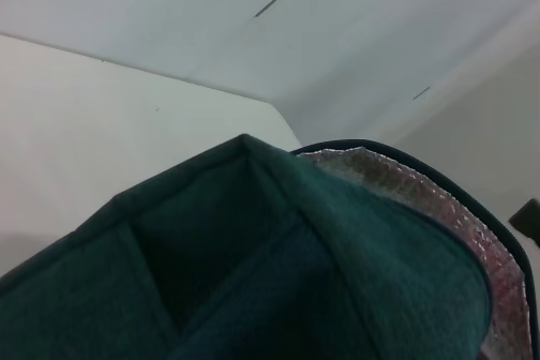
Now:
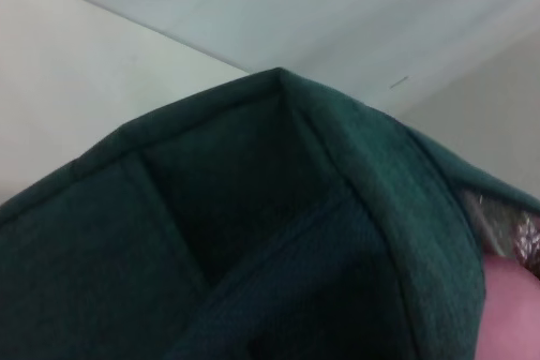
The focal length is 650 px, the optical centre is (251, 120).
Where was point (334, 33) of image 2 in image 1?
[350, 58]
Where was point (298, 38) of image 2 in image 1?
[315, 66]
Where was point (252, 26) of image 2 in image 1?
[268, 62]
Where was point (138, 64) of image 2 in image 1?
[162, 115]
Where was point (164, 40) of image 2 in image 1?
[185, 85]
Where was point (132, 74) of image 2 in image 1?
[157, 126]
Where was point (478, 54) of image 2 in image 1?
[500, 57]
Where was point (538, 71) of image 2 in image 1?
out of view
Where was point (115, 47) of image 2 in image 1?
[139, 102]
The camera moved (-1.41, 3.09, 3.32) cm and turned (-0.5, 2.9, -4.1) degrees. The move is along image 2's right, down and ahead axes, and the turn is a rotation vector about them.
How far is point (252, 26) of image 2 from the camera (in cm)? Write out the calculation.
In image 1: (268, 62)
Lens distortion: small
Corrected for the turn = (268, 62) rotated by (0.5, -2.9, 4.1) degrees = (239, 56)
Parallax in y = 56 - 26 = 30 px
Pixels from centre = 56 - 120 = -64 px
Depth = (focal length * move down - pixels from centre * move ahead) / parallax = (650 * 3.09 - (-64) * 3.32) / 30 = (2008.5 - (-212.48)) / 30 = 2220.98 / 30 = 74.0 cm
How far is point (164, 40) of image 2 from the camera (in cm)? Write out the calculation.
In image 1: (185, 85)
Lens distortion: small
Corrected for the turn = (185, 85) rotated by (0.5, -2.9, 4.1) degrees = (154, 73)
Parallax in y = 73 - 40 = 33 px
Pixels from centre = 73 - 120 = -47 px
Depth = (focal length * move down - pixels from centre * move ahead) / parallax = (650 * 3.09 - (-47) * 3.32) / 33 = (2008.5 - (-156.04)) / 33 = 2164.54 / 33 = 65.6 cm
